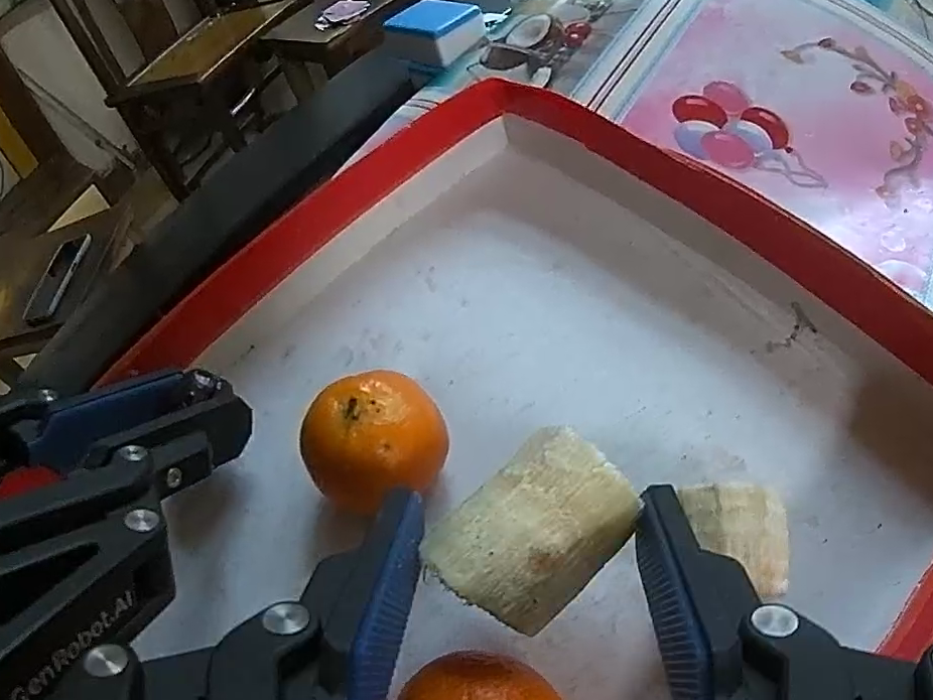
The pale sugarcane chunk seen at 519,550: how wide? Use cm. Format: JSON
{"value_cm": 3.5}
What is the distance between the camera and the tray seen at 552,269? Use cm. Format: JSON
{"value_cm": 19.0}
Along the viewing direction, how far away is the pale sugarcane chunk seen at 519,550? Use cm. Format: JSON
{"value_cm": 10.2}
